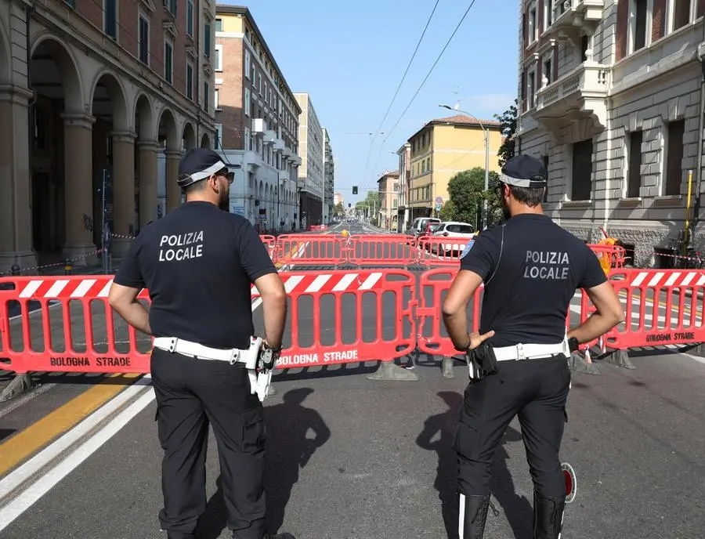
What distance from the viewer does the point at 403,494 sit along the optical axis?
3498 mm

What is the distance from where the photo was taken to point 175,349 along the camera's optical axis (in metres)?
2.56

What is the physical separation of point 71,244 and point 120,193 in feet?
13.0

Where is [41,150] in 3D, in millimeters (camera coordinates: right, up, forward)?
(-13266, 5056, 25234)

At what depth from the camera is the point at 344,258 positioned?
20875 millimetres

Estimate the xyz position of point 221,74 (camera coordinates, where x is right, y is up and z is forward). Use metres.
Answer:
(-9.92, 14.72, 44.78)

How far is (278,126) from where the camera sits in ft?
218

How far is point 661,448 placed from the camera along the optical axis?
4.25 m

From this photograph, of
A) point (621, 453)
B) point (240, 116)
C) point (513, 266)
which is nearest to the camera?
point (513, 266)

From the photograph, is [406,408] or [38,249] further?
[38,249]

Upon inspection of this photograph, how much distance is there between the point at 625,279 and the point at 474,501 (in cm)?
532

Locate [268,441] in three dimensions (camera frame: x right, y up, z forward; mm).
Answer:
(-619, -1264, 4355)

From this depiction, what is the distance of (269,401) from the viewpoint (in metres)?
5.35

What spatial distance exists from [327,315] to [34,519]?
6.98 meters

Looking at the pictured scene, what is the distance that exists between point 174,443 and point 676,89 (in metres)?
19.5

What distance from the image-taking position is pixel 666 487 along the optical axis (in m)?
3.61

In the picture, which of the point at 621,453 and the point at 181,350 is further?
the point at 621,453

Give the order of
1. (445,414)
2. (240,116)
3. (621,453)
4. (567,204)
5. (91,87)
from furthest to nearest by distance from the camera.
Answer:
(240,116) > (567,204) > (91,87) > (445,414) > (621,453)

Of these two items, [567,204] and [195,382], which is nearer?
[195,382]

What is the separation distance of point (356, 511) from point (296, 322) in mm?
2624

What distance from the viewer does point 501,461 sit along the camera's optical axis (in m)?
4.00

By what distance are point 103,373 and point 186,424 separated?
13.7 ft

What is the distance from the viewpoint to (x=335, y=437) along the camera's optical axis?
4.45m
